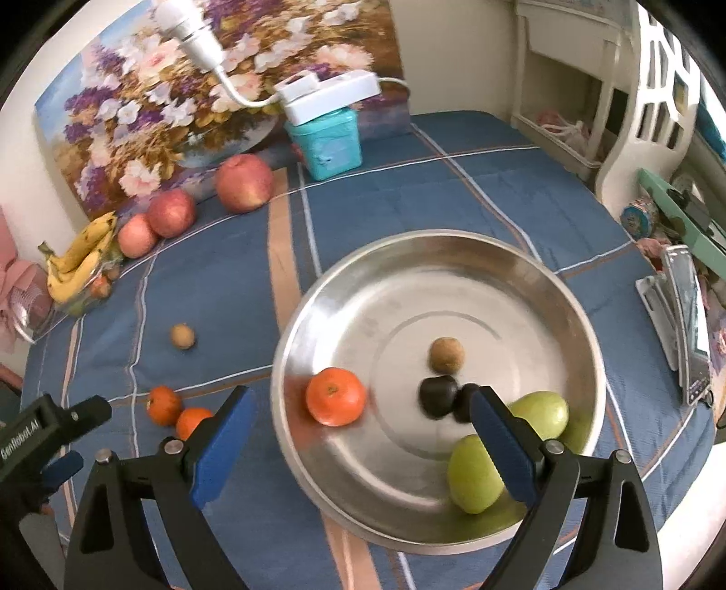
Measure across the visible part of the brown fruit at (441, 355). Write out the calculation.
Real size: about 2.7 cm
Edges: (428, 355), (465, 357)
Apparent size = sqrt((465 - 428)^2 + (357 - 355)^2) = 37 px
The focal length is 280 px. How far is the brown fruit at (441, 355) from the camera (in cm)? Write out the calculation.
Depth = focal length * real size / apparent size = 280 * 2.7 / 37 = 20.4 cm
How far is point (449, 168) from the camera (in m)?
0.327
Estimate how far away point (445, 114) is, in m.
0.430
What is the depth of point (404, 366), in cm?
21.2
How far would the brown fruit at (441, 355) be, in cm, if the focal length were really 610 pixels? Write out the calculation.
Depth = focal length * real size / apparent size = 610 * 2.7 / 37 = 44.5 cm
